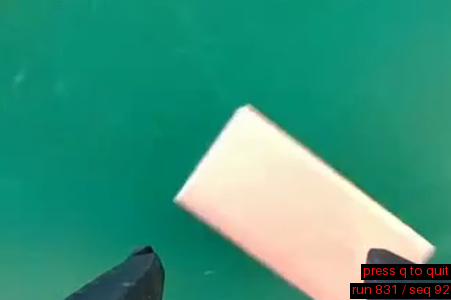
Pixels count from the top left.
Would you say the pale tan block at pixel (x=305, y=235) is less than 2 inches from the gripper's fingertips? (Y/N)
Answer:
Y.
